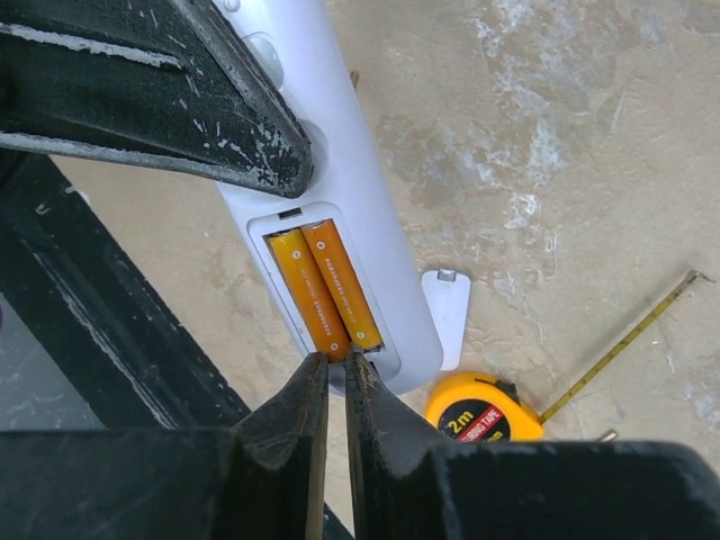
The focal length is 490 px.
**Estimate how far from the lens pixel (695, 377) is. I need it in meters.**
0.264 meters

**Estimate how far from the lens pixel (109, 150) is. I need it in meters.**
0.111 meters

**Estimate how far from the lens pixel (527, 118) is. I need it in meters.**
0.256 meters

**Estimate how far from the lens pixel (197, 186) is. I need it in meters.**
0.302 meters

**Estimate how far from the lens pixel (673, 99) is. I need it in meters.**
0.241 meters

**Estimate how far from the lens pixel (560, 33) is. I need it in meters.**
0.245 meters

